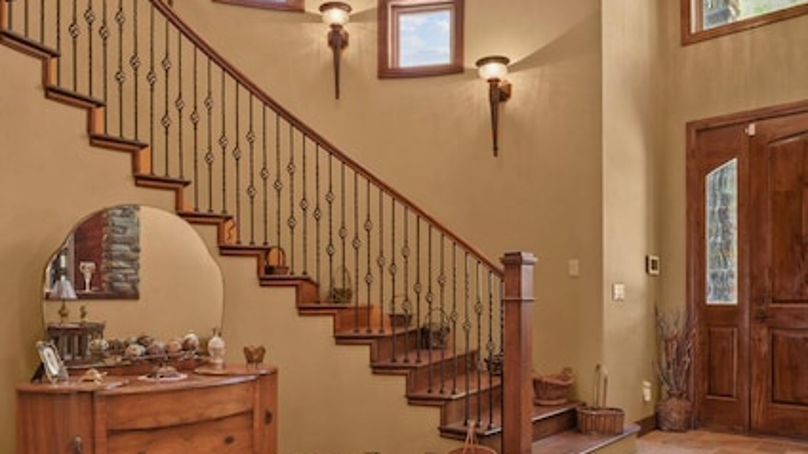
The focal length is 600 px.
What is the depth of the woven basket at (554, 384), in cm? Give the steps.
Edges: (533, 386), (575, 386)
Actual span: about 32.7 cm
Span in pixels = 575 - 533 = 42 px
Distance = focal length * actual span / span in pixels = 600 * 32.7 / 42 = 467.1 cm
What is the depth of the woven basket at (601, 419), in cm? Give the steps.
Edges: (576, 420), (625, 422)
Actual span: about 35.8 cm
Span in pixels = sqrt((625 - 576)^2 + (422 - 420)^2) = 49 px
Distance = focal length * actual span / span in pixels = 600 * 35.8 / 49 = 438.4 cm
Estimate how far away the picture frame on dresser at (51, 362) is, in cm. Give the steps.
Edges: (48, 341), (56, 382)
Actual span: about 19.4 cm
Span in pixels = sqrt((56 - 48)^2 + (382 - 341)^2) = 42 px
Distance = focal length * actual span / span in pixels = 600 * 19.4 / 42 = 277.1 cm
